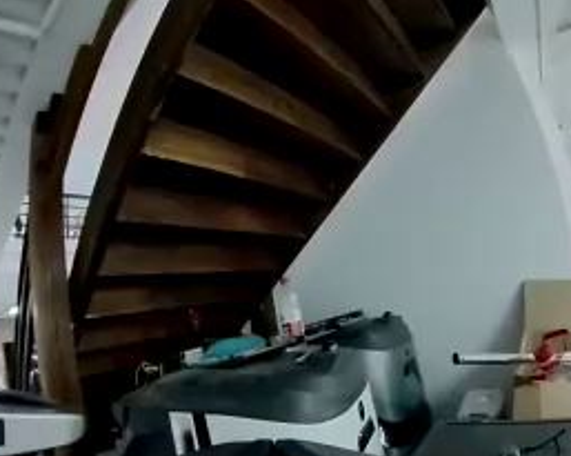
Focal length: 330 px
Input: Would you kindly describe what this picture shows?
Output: The underside of a dark wooden staircase rises beside a pale wall, with a dark grey object holding a bottle and other items below it, and a cardboard box to the right.
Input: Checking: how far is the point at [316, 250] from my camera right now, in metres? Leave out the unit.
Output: 2.03
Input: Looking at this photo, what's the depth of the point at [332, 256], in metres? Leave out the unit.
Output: 1.97
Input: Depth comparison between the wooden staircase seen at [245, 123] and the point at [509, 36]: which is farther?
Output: point at [509, 36]
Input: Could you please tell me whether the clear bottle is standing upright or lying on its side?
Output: Standing upright
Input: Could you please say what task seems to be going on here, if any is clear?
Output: No clear task is visible
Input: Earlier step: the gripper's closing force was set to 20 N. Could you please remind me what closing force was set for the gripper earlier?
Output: 20 N
